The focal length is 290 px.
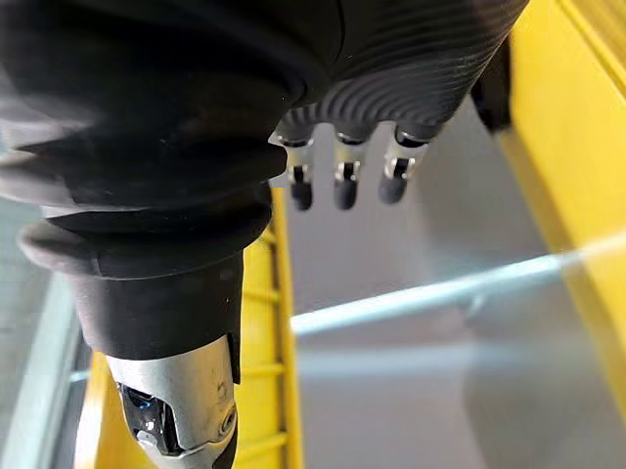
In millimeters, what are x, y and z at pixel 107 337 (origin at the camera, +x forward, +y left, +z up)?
(70, 47, -21)

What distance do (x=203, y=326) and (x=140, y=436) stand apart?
41 mm

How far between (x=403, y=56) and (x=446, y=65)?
17 mm

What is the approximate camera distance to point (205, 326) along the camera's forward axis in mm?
78

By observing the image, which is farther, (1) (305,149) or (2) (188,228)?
(1) (305,149)

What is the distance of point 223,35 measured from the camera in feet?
0.16

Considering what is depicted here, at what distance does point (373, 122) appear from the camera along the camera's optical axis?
12.5 cm

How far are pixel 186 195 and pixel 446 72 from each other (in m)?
0.09

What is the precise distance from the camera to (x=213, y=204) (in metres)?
0.06

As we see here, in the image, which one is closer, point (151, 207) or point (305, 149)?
point (151, 207)

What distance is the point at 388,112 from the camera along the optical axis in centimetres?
11.6

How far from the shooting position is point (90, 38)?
0.121 feet

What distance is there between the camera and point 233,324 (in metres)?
0.09

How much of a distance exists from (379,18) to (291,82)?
3.0 centimetres

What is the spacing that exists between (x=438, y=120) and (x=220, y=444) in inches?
5.63

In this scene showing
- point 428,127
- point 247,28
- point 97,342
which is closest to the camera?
point 247,28

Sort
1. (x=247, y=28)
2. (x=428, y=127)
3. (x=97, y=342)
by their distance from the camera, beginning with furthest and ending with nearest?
(x=428, y=127)
(x=97, y=342)
(x=247, y=28)

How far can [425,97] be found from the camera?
108mm

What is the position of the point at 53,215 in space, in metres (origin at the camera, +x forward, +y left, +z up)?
(0.056, 0.048, 0.006)

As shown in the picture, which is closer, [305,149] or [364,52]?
[364,52]

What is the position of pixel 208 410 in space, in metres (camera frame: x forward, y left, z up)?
(0.080, 0.026, -0.044)

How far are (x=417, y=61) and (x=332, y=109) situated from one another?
3.3 cm

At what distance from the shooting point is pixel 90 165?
4.9 cm
